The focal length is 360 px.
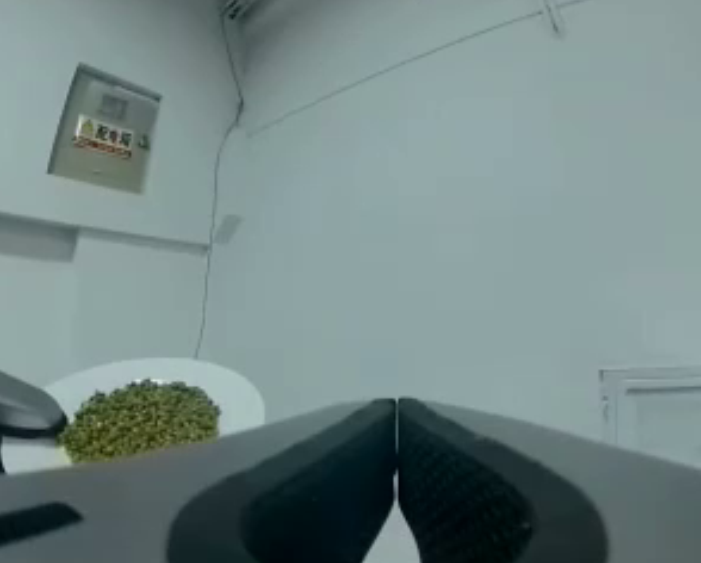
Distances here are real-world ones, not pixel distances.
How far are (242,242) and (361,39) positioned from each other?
1166mm

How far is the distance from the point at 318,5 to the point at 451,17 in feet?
2.935

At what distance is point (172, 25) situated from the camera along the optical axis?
5.489ft

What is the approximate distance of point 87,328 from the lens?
1.441m

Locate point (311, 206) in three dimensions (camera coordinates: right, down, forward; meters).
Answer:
(-0.176, -0.324, 1.550)

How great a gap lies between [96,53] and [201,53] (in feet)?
2.024

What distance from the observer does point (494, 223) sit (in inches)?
41.13

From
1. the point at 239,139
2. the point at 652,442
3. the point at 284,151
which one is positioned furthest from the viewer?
the point at 239,139

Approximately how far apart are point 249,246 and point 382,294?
2.775 ft

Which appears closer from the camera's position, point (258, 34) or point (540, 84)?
point (540, 84)

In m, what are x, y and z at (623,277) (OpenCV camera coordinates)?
(0.727, 0.011, 0.806)

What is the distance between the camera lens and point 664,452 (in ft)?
1.642

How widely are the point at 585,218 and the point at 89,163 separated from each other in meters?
1.976

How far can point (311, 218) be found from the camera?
5.067ft

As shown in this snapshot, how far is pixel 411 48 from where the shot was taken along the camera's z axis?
1267 mm

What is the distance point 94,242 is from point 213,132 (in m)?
0.867

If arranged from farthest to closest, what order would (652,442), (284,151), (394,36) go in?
1. (284,151)
2. (394,36)
3. (652,442)

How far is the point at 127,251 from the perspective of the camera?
158.3cm

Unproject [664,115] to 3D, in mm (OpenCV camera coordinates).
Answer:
(882, -448, 718)

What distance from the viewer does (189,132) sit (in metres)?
1.784

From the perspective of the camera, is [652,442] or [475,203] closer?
[652,442]

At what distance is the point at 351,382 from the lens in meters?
1.358
